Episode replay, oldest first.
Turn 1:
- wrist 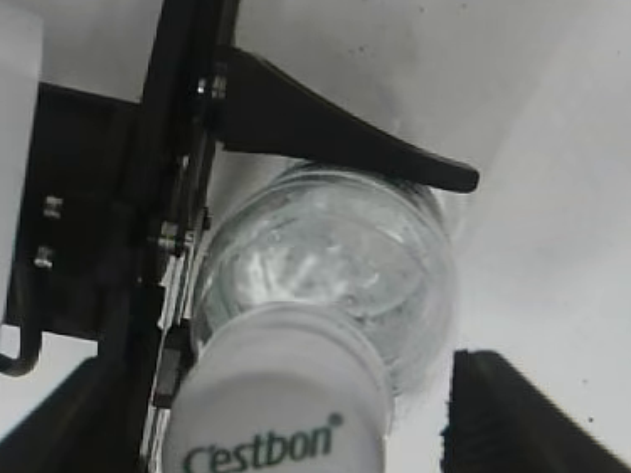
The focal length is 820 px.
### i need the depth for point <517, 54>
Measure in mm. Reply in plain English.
The camera is separated from point <517, 54> by 264 mm.

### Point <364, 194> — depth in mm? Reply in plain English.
Point <364, 194> has a depth from the camera of 184 mm.

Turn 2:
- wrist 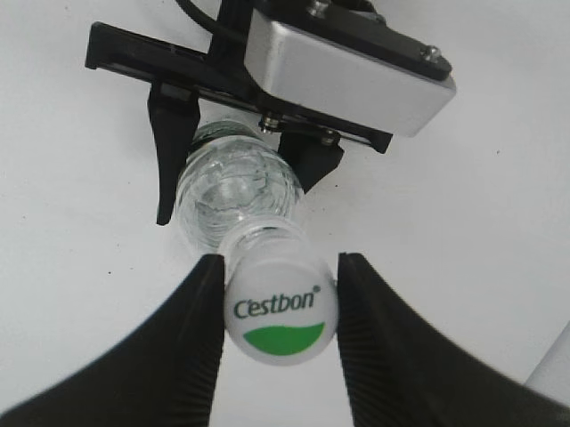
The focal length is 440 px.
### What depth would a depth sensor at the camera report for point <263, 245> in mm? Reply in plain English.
The camera sees point <263, 245> at a depth of 116 mm.

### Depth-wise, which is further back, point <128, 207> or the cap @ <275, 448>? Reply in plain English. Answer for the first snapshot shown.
Between point <128, 207> and the cap @ <275, 448>, the object deeper in the scene is point <128, 207>.

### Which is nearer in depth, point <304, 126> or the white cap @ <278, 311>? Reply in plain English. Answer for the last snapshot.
Measured from the camera, the closer of point <304, 126> and the white cap @ <278, 311> is the white cap @ <278, 311>.

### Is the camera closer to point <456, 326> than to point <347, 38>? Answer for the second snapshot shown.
No

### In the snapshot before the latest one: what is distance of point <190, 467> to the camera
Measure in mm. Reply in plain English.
Point <190, 467> lies at roughly 117 mm from the camera.

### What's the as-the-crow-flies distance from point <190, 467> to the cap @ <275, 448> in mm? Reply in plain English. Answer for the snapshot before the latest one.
The distance from point <190, 467> to the cap @ <275, 448> is 13 mm.

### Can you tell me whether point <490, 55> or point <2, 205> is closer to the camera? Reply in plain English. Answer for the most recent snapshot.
Looking at point <490, 55> and point <2, 205>, the camera sits closer to point <2, 205>.

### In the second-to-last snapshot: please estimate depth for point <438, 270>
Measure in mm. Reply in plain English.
Measured from the camera, point <438, 270> is 184 mm away.

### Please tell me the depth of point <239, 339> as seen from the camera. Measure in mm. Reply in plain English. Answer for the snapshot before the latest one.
As far as I can tell, point <239, 339> is 119 mm from the camera.

